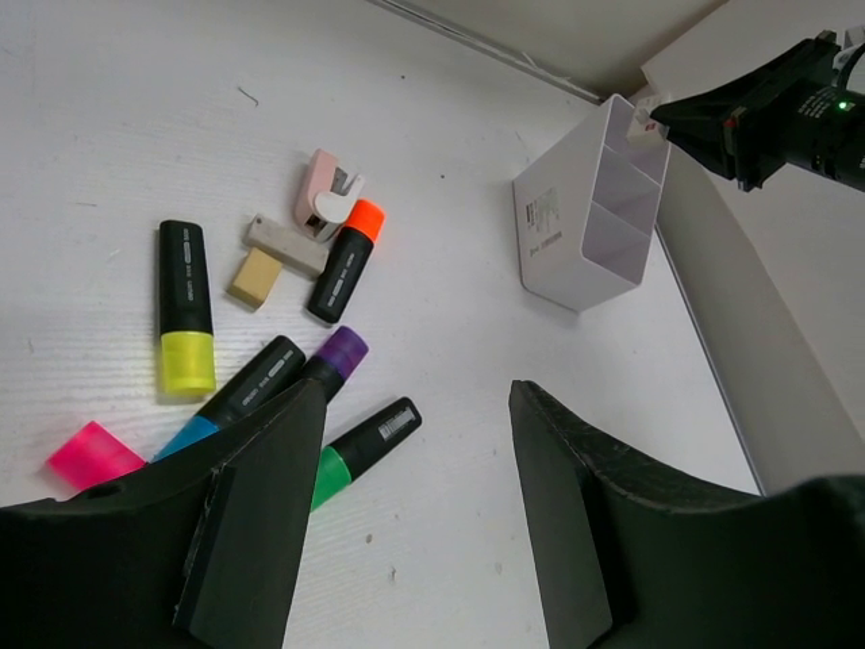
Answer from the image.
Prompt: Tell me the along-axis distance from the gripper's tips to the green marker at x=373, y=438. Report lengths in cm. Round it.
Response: The axial distance from the jaws to the green marker at x=373, y=438 is 8 cm.

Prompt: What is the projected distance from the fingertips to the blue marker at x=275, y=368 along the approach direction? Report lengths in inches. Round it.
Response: Along the gripper's pointing direction, the blue marker at x=275, y=368 lies ahead of the fingertips by 4 in.

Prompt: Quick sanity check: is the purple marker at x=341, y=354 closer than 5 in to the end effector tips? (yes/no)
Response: No.

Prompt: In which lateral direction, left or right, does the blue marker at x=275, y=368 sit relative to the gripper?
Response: Measured against the claw, the blue marker at x=275, y=368 lies left.

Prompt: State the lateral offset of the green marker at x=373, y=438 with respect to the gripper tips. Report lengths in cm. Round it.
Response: I need to move sideways to line up with the green marker at x=373, y=438, and the move is 3 cm to the left.

